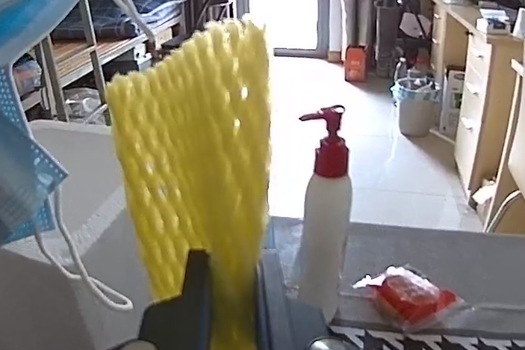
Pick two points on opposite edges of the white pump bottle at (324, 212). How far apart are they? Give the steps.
True size ≈ 3.7 cm
Endpoints: (303, 212), (350, 213)
Size in pixels = √((350 − 303)² + (213 − 212)²) = 47 px
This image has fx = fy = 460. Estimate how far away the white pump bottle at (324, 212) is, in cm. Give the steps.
Distance = focal length × true size / size in pixels = 460 × 3.7 / 47 = 36.2 cm
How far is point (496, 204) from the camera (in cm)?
141.8
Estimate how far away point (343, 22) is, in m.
3.58
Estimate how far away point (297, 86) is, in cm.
328.5
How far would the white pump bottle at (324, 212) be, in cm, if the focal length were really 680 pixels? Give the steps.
Distance = focal length × true size / size in pixels = 680 × 3.7 / 47 = 53.5 cm
